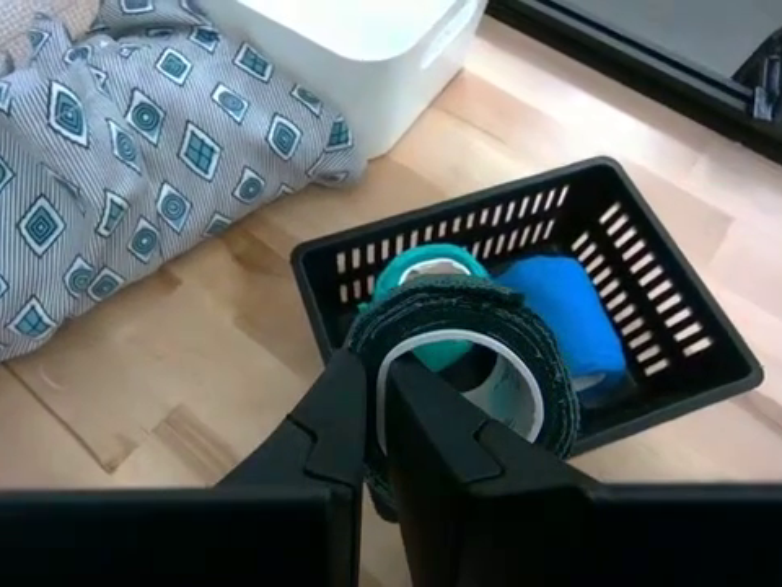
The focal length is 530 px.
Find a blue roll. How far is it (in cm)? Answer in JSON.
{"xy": [548, 278], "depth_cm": 23.0}
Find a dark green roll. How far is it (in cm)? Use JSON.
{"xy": [439, 302], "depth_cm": 11.1}
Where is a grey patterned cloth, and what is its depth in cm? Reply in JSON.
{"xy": [59, 178], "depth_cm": 21.3}
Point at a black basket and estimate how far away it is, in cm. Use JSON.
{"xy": [572, 211], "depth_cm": 25.9}
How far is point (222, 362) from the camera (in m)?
0.260
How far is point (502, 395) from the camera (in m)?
0.114
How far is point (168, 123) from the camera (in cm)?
23.7
